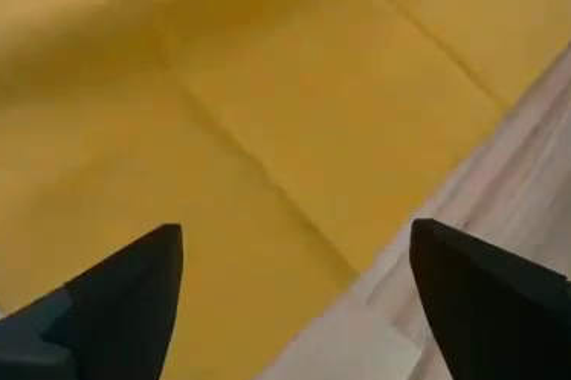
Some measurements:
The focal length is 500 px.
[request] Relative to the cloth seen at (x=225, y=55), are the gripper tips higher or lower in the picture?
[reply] lower
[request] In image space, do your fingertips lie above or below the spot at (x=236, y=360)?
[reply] above
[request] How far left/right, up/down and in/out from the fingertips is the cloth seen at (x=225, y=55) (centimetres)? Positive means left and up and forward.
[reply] (+2.4, +2.1, +13.8)
